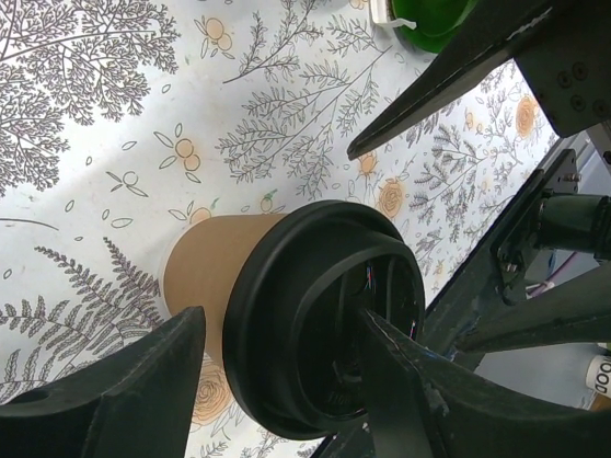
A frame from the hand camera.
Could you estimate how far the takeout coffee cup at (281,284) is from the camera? 0.133 m
